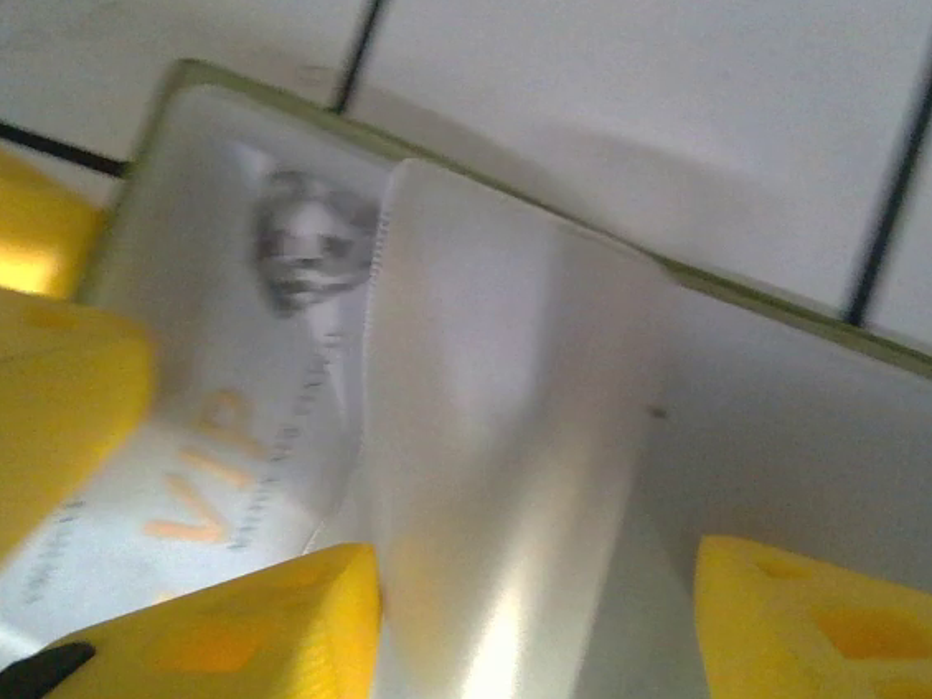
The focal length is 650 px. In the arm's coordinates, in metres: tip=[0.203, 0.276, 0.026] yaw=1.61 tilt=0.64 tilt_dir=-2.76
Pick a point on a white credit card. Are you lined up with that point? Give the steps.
White credit card: at (241, 248)
Where the gripper would land if it went straight down: (536, 575)
Error right in the image ≈ -0.046 m
Error up in the image ≈ 0.050 m
Image right, in the arm's axes = (cos(yaw), sin(yaw)) = (cos(1.61), sin(1.61)) = (-0.039, 0.999)
Image up, in the arm's axes = (-sin(yaw), cos(yaw)) = (-0.999, -0.039)
Move = error right * image right + error up * image up = -0.046 * (-0.039, 0.999) + 0.050 * (-0.999, -0.039) = (-0.048, -0.048) m
New position = tip + move = (0.203, 0.276) + (-0.048, -0.048) = (0.155, 0.228) m
Length of the move = sqrt((-0.048)^2 + (-0.048)^2) = 0.068 m
Lined up (within 0.02 m)? 0.068 >= 0.02, so no
